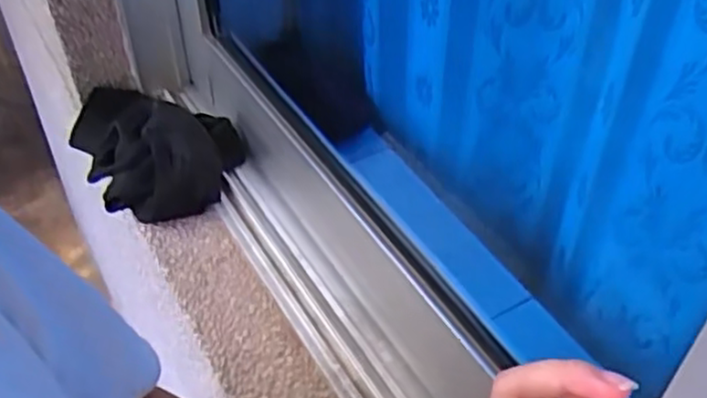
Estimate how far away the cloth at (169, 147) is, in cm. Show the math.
Endpoints: (77, 117), (239, 166)
Actual size: about 14.6 cm
Size in the image = sqrt((239 - 77)^2 + (166 - 117)^2) = 169 px
Focal length: about 730 px
Distance from the camera = focal length * actual size / size in the image = 730 * 14.6 / 169 = 63.1 cm
